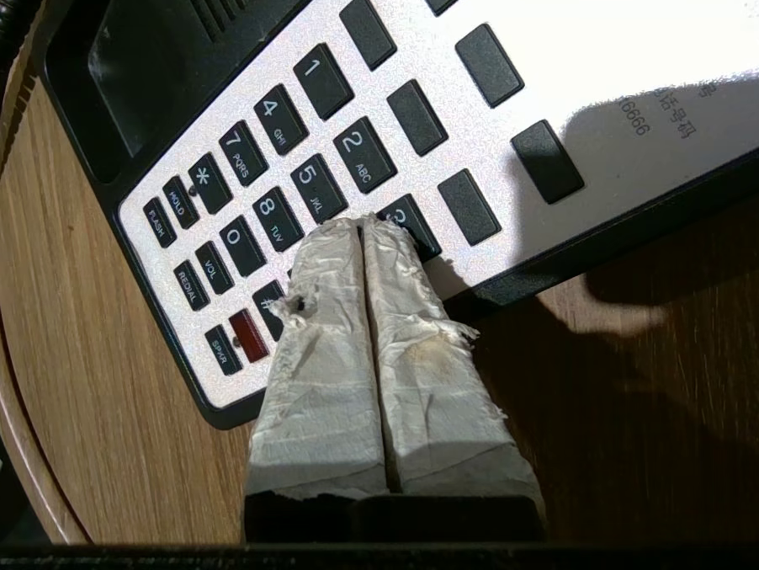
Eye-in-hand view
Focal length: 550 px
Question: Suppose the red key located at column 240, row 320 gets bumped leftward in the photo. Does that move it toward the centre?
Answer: no

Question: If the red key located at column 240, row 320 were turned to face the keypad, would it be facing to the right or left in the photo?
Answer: right

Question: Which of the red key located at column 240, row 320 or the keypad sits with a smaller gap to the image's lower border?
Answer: the red key

